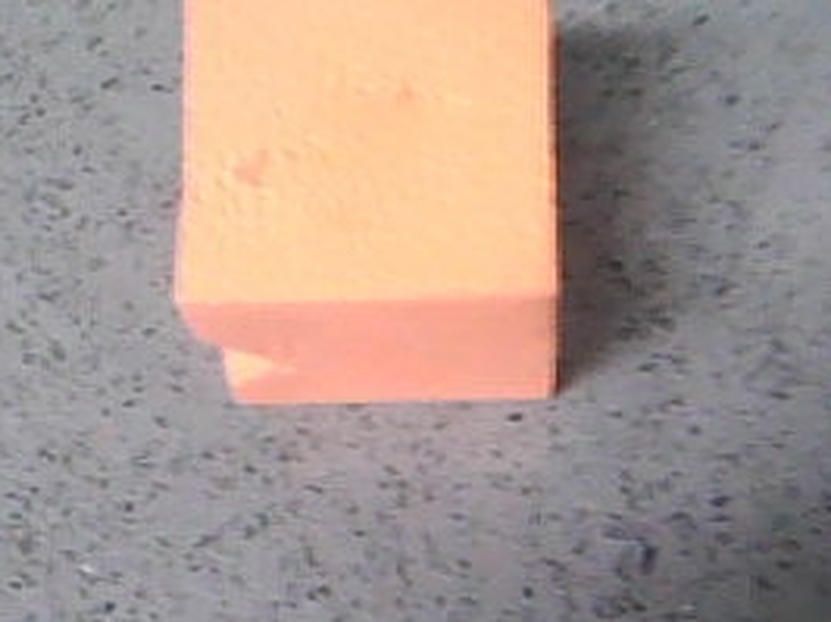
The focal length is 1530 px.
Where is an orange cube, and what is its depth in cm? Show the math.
Location: (370, 242)
Edge pixels: (185, 184), (554, 174)
Size in pixels = sqrt((554 - 185)**2 + (184 - 174)**2) = 369 px
Actual size ~ 5.8 cm
Distance from the camera = focal length * actual size / size in pixels = 1530 * 5.8 / 369 = 24.0 cm
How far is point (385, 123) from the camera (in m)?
0.24
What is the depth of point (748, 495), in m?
0.28
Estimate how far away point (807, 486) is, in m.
0.28
